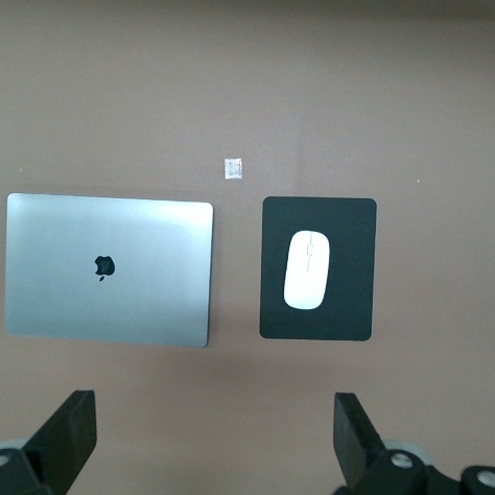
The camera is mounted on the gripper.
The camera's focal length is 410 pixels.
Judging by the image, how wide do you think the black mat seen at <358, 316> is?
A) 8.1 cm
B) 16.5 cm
B
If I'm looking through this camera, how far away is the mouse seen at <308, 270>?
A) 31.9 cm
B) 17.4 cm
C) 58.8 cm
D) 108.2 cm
C
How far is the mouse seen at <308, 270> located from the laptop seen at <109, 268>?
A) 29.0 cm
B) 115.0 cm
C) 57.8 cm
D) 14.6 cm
A
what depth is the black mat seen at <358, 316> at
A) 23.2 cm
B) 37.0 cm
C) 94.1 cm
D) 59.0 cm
D
